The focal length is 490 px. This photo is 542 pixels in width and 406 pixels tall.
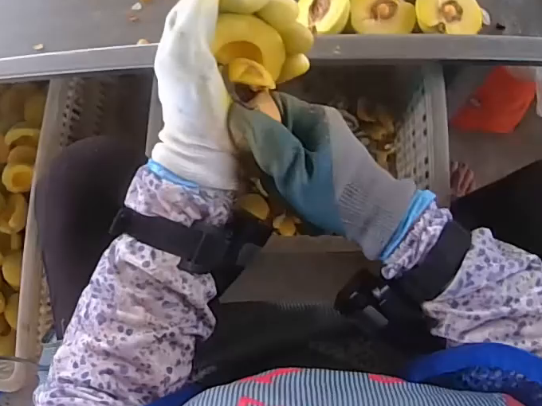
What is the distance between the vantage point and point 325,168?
31.3 cm

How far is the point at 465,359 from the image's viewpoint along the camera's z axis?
309mm

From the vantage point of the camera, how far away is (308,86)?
73.7 centimetres

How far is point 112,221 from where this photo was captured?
327mm

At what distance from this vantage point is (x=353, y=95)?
0.771 meters

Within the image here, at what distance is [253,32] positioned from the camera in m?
0.297

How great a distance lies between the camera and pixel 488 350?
294 mm

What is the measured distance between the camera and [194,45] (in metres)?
0.276
